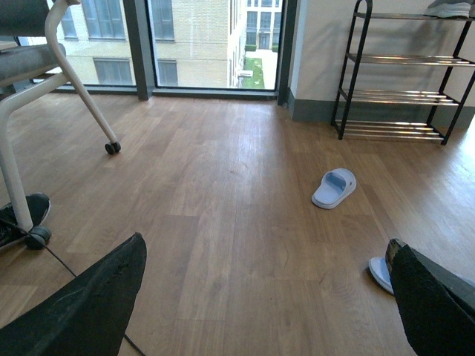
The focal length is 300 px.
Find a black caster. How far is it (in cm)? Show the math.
Pixel: (38, 236)
Edge pixels: (30, 230), (45, 245)
Size in the image = sqrt((45 - 30)^2 + (245 - 230)^2) = 21 px
Real size: about 5.2 cm
Distance from the camera = focal length * real size / size in the image = 300 * 5.2 / 21 = 74.3 cm
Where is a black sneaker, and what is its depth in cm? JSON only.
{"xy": [38, 203], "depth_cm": 85.6}
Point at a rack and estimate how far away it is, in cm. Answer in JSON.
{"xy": [365, 129], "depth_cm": 146.4}
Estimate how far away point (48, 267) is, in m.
0.70
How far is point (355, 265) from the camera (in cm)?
72.4
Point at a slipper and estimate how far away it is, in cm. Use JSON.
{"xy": [338, 182], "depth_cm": 98.9}
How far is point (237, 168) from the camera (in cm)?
111.0
